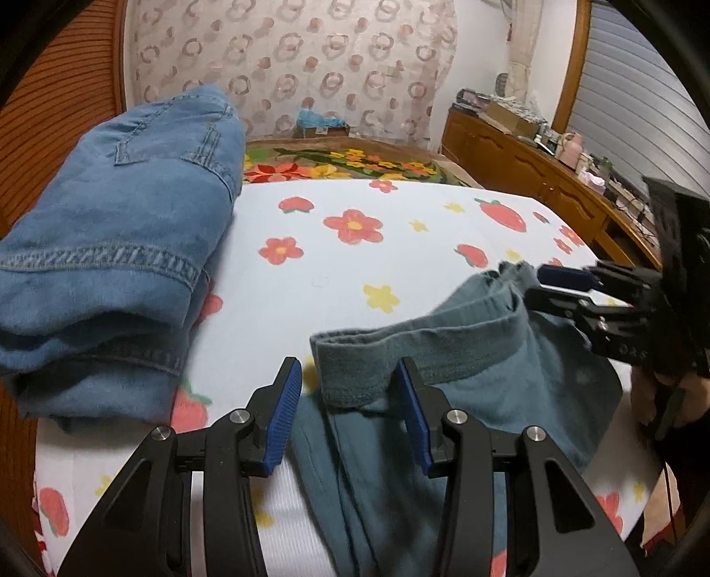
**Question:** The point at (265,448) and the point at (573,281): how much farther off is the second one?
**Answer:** 9.5 cm.

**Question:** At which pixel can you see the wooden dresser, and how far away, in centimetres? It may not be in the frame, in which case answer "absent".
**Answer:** (533,168), 118.5 cm

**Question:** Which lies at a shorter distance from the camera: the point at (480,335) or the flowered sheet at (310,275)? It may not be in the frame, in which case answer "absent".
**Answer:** The point at (480,335).

